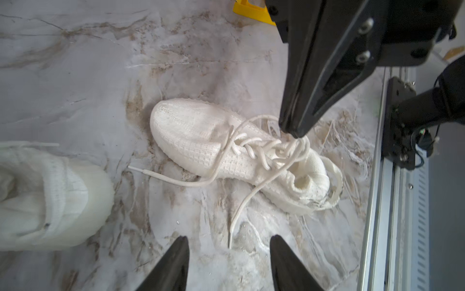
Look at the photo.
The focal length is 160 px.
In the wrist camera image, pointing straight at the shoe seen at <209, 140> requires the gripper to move up.
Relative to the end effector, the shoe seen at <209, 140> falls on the left.
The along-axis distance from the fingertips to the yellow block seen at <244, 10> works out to 31.1 centimetres.
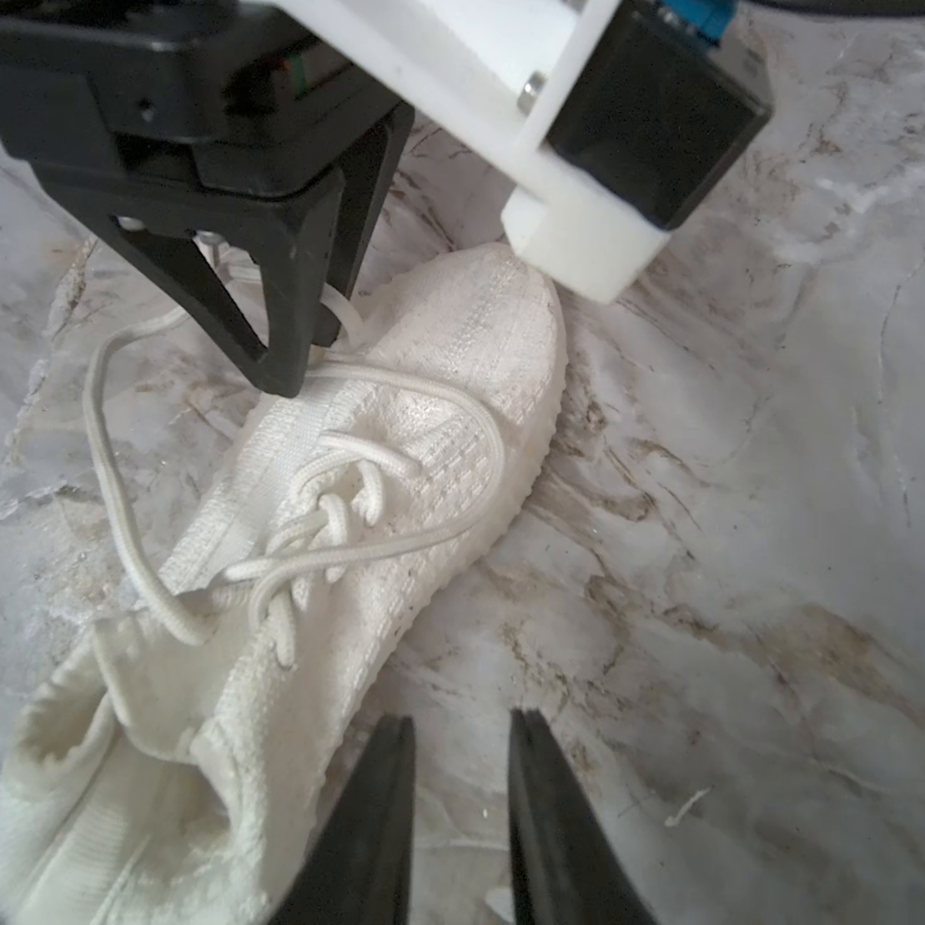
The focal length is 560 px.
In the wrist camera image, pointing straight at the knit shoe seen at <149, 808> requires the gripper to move down.
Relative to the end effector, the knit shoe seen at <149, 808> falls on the left.
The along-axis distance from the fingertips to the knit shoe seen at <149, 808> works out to 1.1 centimetres.
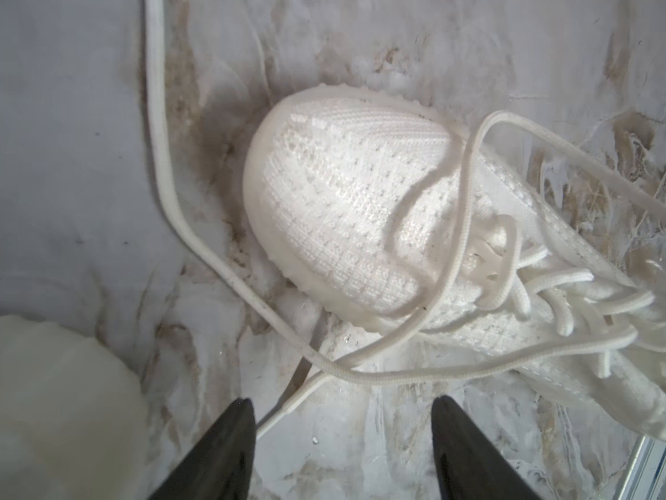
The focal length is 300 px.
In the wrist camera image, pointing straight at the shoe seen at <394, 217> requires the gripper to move up.
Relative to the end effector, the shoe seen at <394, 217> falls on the right.
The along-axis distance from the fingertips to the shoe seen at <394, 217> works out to 3.9 centimetres.
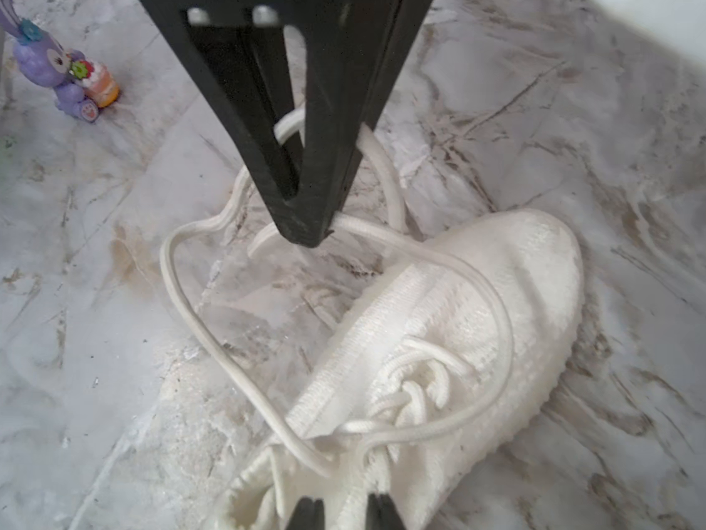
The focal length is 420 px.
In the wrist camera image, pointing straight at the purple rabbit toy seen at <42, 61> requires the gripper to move up.
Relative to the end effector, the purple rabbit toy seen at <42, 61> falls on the left.
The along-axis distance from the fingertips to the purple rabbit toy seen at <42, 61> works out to 24.6 centimetres.
